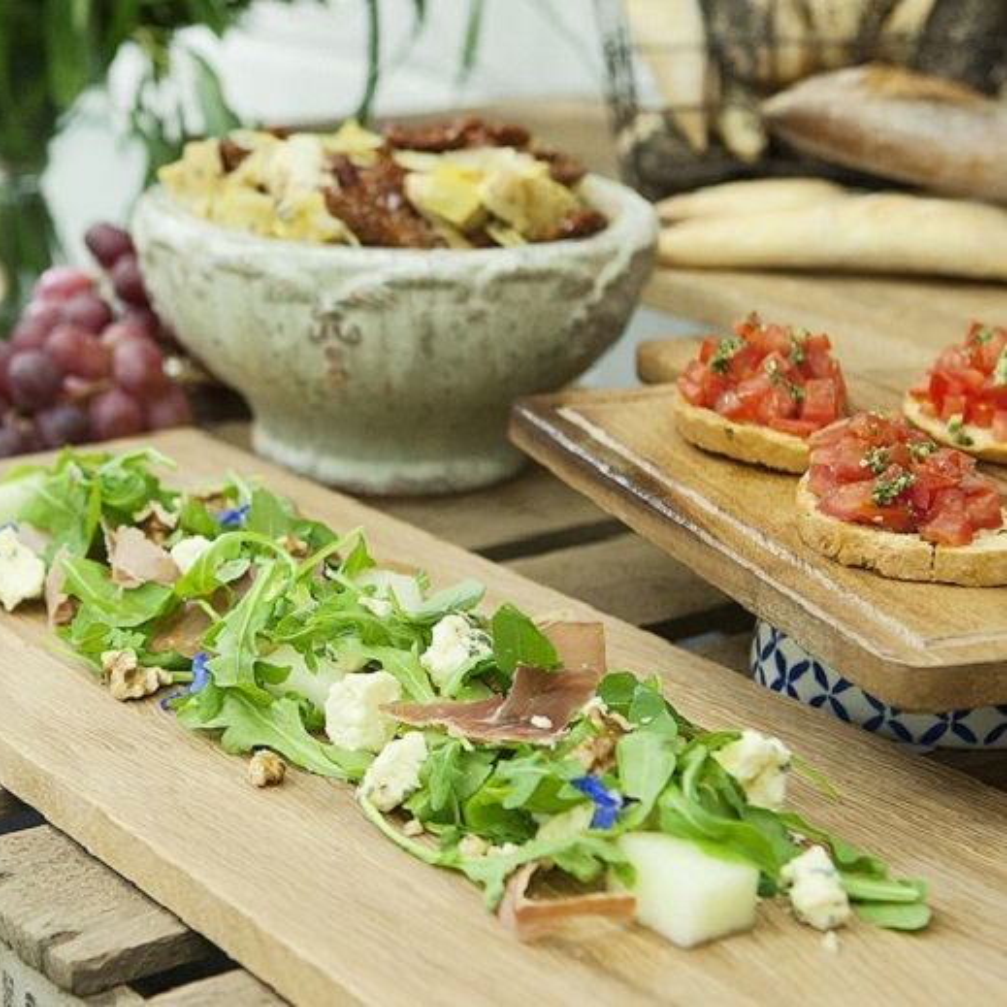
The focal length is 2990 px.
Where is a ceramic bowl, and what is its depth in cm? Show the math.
Position in the image: (392, 336)
Endpoints: (179, 336), (621, 332)
Apparent span = √((621 - 179)² + (336 - 332)²) = 442 px
Physical span ≈ 19.3 cm
Distance from the camera = focal length · physical span / apparent span = 2990 · 19.3 / 442 = 130.6 cm
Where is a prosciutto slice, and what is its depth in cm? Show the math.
Position in the image: (526, 695)
Endpoints: (402, 722), (606, 660)
Apparent span = √((606 - 402)² + (722 - 660)²) = 213 px
Physical span ≈ 7.3 cm
Distance from the camera = focal length · physical span / apparent span = 2990 · 7.3 / 213 = 102.5 cm
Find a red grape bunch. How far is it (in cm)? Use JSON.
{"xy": [74, 361], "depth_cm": 140.9}
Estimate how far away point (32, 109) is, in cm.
164.1
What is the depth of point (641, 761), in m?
0.980
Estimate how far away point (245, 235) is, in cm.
129.3
